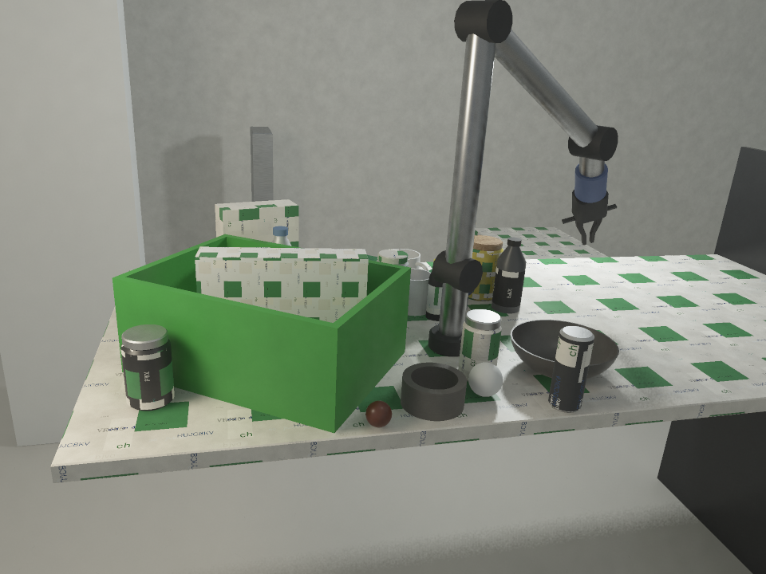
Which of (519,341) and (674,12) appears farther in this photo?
(674,12)

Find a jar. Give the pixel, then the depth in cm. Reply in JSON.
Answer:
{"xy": [148, 367], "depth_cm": 91.4}

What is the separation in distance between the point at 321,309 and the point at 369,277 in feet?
0.39

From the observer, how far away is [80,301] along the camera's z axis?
207.8cm

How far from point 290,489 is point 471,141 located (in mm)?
1457

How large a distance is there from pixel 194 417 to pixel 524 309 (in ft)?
2.57

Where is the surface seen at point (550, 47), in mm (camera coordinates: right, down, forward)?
(997, -1423, 3684)

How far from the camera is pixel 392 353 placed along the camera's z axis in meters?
1.10

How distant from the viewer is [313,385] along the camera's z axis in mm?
903

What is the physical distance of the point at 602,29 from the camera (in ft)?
12.19

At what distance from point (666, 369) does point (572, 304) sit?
0.32 meters

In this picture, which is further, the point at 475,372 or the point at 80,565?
the point at 80,565

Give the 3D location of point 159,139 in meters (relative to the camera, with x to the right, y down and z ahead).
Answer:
(-1.218, -0.801, 3.377)

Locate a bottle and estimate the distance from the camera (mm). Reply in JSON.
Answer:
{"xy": [509, 278], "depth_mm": 1356}

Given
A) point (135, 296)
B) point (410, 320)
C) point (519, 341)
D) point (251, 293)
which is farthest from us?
point (410, 320)

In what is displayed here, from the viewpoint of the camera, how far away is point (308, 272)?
1.05m

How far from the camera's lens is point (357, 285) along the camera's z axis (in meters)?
1.07

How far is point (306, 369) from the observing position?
89.8cm

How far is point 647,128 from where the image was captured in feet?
13.18
